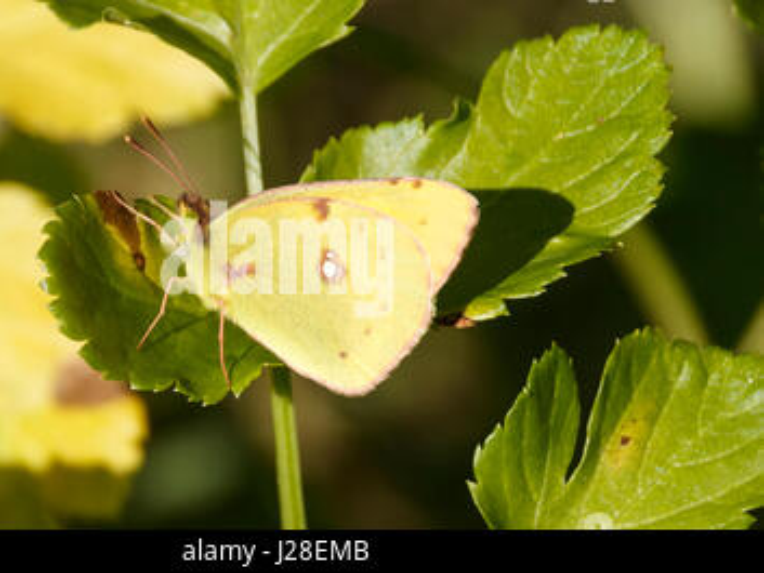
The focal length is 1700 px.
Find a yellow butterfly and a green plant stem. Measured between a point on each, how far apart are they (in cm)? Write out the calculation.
Yellow butterfly: pixel (321, 269), depth ≈ 16.4 cm
Green plant stem: pixel (275, 375), depth ≈ 14.9 cm
Difference across the image ≈ 1.0 cm
Depth difference = 16.4 - 14.9 = 1.5 cm
Distance = √(difference across the image² + depth difference²) = √(1.0² + 1.5²) = 1.8 cm
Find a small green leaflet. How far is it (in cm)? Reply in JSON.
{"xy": [533, 161], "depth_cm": 15.2}
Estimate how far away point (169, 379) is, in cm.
14.6
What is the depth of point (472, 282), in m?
0.15
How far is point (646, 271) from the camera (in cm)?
20.6
